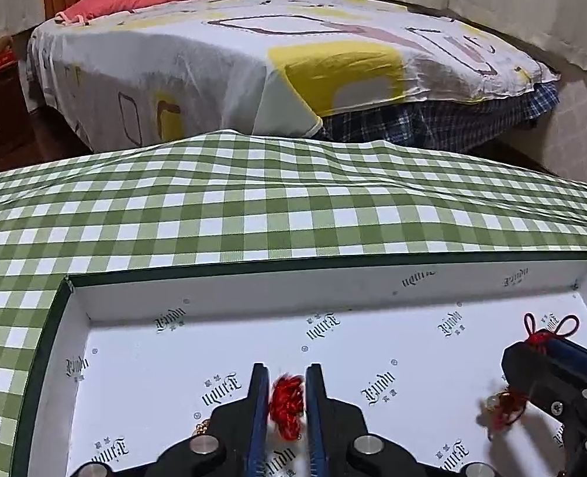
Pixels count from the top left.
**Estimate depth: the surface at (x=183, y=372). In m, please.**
0.153 m

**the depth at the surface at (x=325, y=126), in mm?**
411 mm

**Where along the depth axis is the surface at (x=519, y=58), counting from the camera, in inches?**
38.9 in

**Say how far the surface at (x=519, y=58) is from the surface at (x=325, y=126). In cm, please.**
109.8 cm

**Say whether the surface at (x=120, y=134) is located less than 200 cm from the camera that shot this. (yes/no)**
yes

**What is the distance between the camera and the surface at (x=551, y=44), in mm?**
996 mm

